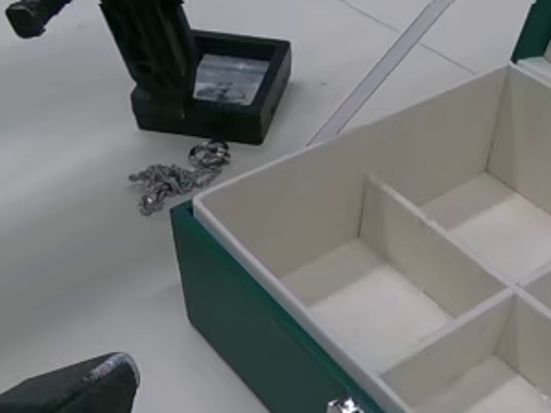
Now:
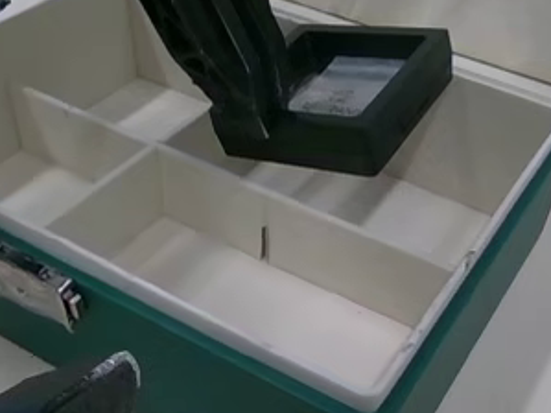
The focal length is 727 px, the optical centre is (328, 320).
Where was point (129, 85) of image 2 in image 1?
[475, 180]
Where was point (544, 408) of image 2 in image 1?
out of view
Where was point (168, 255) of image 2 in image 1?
[494, 406]
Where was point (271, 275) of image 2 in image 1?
out of view
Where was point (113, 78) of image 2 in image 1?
[463, 173]
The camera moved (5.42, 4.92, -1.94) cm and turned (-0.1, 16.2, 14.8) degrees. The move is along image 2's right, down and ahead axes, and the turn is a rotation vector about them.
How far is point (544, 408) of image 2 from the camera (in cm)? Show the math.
In image 1: out of view, so can't triangulate
Estimated depth ≈ 24.8 cm
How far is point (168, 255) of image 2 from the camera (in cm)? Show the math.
In image 1: (494, 406)
Lens distortion: small
With the camera's turn undone = (494, 406) rotated by (0.1, -16.2, -14.8) degrees = (304, 384)
Disparity in x = 304 - 168 = 136 px
Pixels from centre = 304 - 328 = -24 px
Depth = (focal length · move right - pixels from centre · move ahead) / disparity = (727 · 5.42 - (-24) · (-1.94)) / 136 = (3940.34 - 46.56) / 136 = 3893.78 / 136 = 28.6 cm
